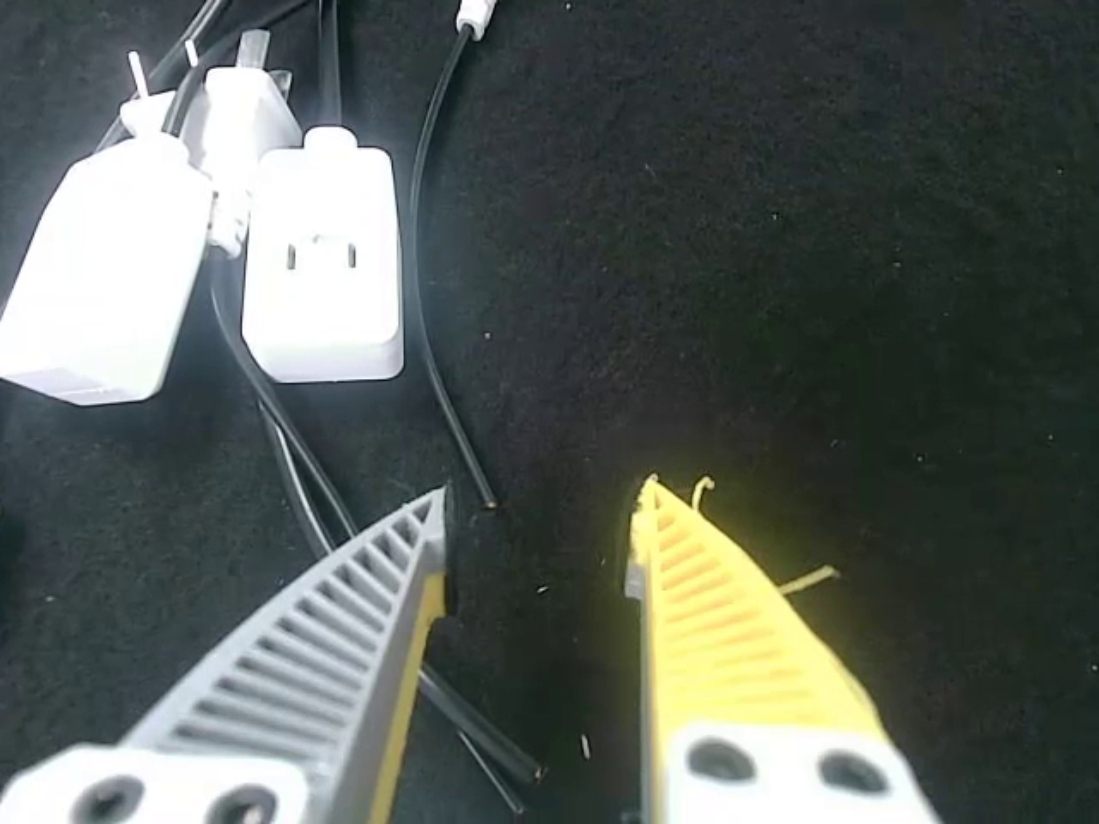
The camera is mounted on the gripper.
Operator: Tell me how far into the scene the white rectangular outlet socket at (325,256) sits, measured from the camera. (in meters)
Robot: 0.160m
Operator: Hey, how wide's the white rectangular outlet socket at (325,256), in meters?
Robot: 0.031m
